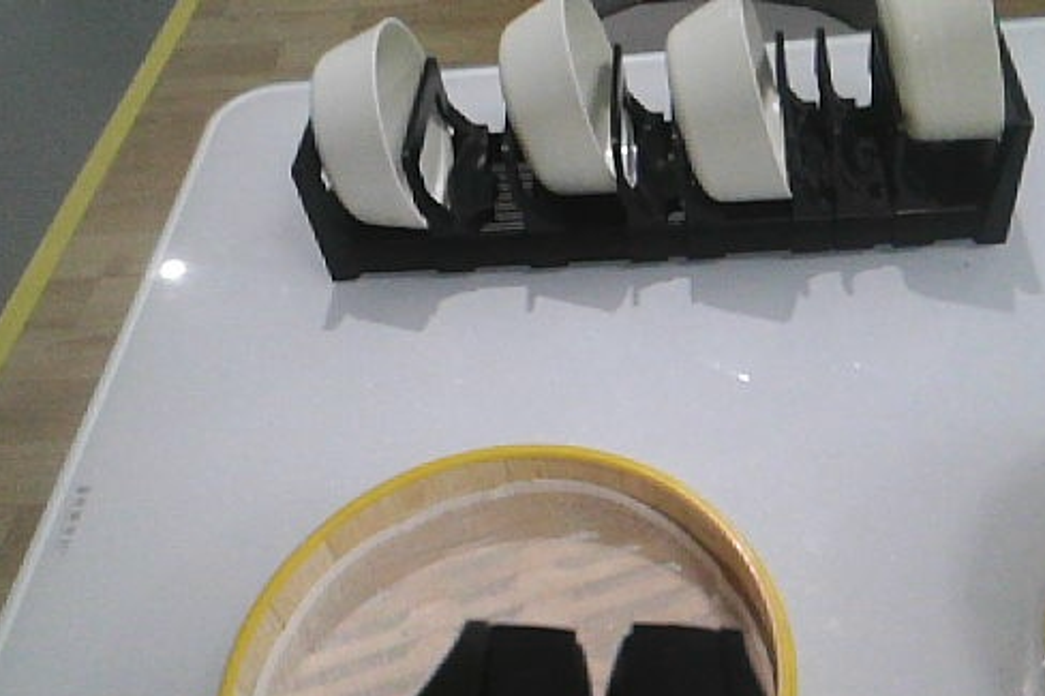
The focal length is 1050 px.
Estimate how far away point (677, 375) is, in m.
0.57
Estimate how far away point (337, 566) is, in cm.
46.6
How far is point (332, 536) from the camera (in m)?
0.45
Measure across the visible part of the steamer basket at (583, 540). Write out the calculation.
Physical size ≈ 21.4 cm
Edges: (225, 677), (759, 561)
Apparent size = √((759 - 225)² + (677 - 561)²) = 546 px
